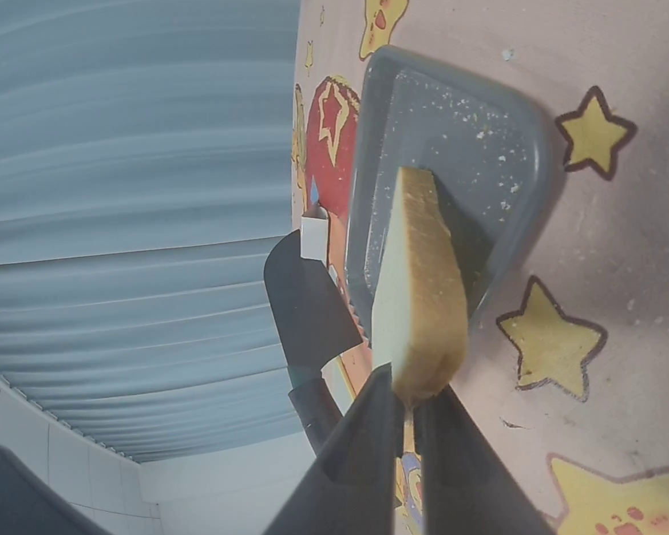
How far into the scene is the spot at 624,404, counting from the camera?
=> 2 in.
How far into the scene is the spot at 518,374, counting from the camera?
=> 3 in.
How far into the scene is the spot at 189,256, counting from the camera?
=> 46 in.
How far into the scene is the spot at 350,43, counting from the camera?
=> 7 in.
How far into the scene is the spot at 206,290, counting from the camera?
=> 53 in.
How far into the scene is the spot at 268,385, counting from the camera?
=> 88 in.
